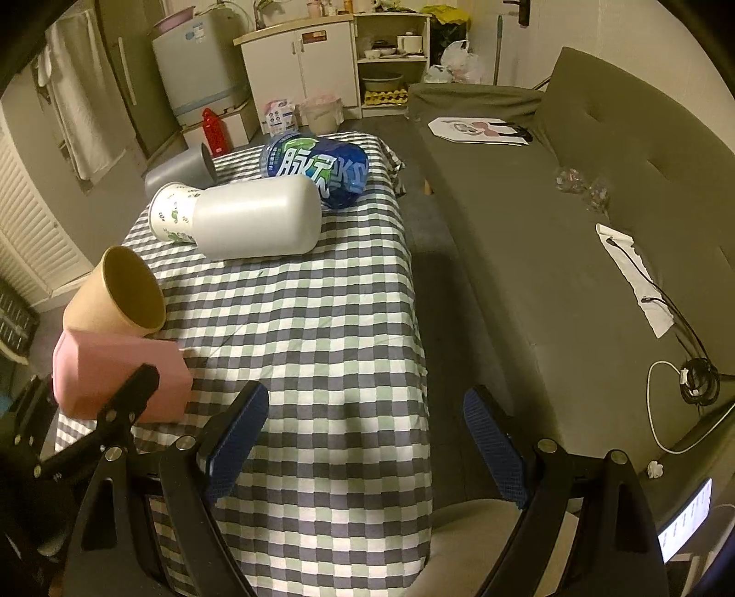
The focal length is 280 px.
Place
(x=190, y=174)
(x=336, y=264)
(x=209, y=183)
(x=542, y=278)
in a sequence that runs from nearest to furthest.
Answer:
1. (x=336, y=264)
2. (x=190, y=174)
3. (x=209, y=183)
4. (x=542, y=278)

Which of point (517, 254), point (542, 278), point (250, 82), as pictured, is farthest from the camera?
point (250, 82)

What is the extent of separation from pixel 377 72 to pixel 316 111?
643 millimetres

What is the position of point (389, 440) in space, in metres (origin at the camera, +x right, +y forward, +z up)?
(0.013, 0.154, -0.078)

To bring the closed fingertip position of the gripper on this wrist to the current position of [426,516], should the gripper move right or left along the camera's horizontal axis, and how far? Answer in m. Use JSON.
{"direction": "right", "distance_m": 0.033}

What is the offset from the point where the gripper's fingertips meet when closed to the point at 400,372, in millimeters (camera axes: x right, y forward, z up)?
(20, 49, -5)

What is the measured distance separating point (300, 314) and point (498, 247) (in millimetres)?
458

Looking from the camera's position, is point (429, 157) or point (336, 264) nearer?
point (336, 264)

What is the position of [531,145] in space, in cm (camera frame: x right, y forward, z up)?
(57.8, 75.7, 57.4)

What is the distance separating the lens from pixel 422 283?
2.987 ft

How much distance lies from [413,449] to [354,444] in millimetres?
35

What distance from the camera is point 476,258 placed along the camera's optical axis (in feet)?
1.823

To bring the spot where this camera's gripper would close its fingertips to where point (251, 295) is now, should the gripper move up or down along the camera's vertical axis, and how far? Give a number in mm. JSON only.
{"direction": "up", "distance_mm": 48}

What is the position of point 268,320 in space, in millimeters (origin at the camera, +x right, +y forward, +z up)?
(-76, 209, -10)

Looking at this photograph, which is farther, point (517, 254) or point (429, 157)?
point (429, 157)

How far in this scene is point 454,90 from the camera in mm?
782

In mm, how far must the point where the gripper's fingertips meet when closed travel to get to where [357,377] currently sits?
50

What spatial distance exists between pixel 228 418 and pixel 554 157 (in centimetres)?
109.3

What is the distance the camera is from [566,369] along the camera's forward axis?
1.219ft

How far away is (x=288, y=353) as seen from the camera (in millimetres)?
191

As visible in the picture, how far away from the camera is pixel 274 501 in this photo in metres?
0.136

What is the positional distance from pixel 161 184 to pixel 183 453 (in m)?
0.384

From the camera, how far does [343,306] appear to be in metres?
0.209

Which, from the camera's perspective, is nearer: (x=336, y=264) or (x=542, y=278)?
(x=336, y=264)

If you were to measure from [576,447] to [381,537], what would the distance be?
370mm

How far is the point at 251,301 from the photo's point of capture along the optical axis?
220mm

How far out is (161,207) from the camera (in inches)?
8.94
